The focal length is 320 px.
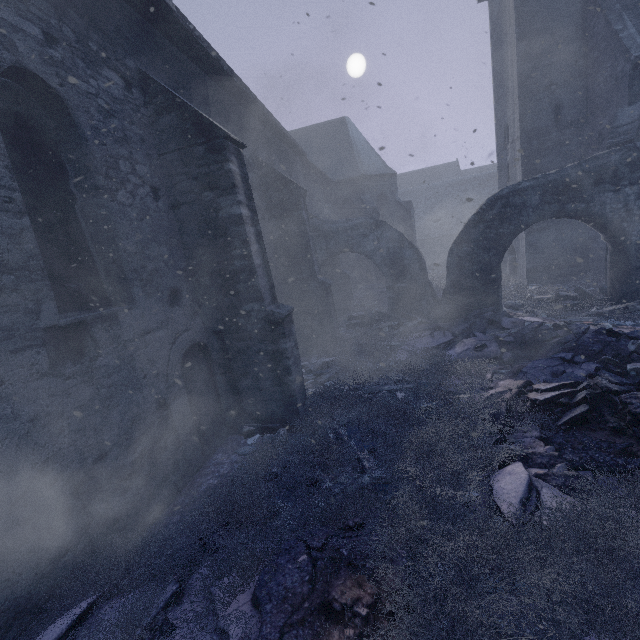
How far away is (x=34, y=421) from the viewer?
302 cm

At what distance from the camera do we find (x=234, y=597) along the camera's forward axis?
276 centimetres

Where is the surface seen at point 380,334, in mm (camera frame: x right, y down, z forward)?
(1846, 443, 9766)

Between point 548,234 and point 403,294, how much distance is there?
7.99 metres

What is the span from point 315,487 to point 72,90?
18.8 ft

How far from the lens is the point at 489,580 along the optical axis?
2.45 meters

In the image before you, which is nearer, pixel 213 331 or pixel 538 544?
pixel 538 544

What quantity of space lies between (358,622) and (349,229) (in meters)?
10.8

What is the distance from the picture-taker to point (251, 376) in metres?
5.73

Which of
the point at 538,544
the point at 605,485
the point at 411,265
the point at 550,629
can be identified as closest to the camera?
the point at 550,629

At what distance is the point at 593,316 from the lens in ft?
29.2

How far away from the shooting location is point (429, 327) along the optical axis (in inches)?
368

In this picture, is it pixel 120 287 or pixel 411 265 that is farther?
pixel 411 265

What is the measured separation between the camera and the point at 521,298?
1166 cm

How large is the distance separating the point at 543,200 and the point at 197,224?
893 centimetres

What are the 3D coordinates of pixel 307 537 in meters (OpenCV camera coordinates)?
(-0.13, 2.18, 3.21)

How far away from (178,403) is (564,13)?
62.6ft

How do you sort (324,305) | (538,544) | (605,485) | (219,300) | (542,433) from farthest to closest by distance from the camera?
(324,305), (219,300), (542,433), (605,485), (538,544)

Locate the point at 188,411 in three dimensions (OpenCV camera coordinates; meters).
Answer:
(-2.09, 1.45, 5.09)

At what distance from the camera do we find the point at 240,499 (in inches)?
147

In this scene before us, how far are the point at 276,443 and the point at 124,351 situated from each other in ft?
8.56

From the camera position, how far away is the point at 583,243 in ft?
45.3
